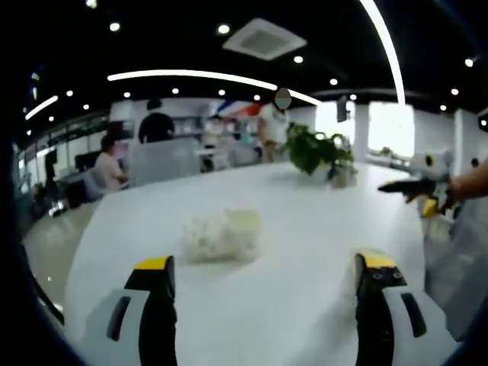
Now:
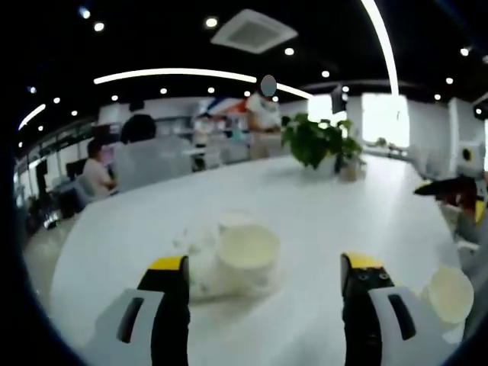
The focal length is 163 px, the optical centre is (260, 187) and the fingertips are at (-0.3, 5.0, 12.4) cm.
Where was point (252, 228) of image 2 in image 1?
[253, 222]
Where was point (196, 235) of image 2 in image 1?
[202, 226]
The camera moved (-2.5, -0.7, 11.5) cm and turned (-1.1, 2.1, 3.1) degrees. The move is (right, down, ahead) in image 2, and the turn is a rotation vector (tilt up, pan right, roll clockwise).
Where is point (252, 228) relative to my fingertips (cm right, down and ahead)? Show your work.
In image 1: (253, 222)
Lens distortion: small
Without the rotation = (253, 222) rotated by (1.1, -2.1, -3.1) degrees = (249, 219)
Shift in y = 219 - 228 = -9 px, too small to triangulate
Depth ≈ 20.9 cm
Right of the camera = (x - centre x) · depth / focal length = (252 - 260) · 20.9 / 163 = -1.0 cm
Down from the camera = (y - centre y) · depth / focal length = (228 - 187) · 20.9 / 163 = 5.3 cm
Offset = (right, down, depth) - fingertips = (-1.0, 5.3, 20.9) - (-0.3, 5.0, 12.4) = (-0.7, 0.3, 8.5) cm
Between the fingers? no
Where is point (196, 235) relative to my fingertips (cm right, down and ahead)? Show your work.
In image 1: (202, 226)
Lens distortion: too large to triangulate
Depth ≈ 23.4 cm
Right of the camera ≈ -10.1 cm
Down from the camera ≈ 7.5 cm
Offset = (right, down, depth) - fingertips = (-10.1, 7.5, 23.4) - (-0.3, 5.0, 12.4) = (-9.8, 2.5, 11.0) cm
Between the fingers? no
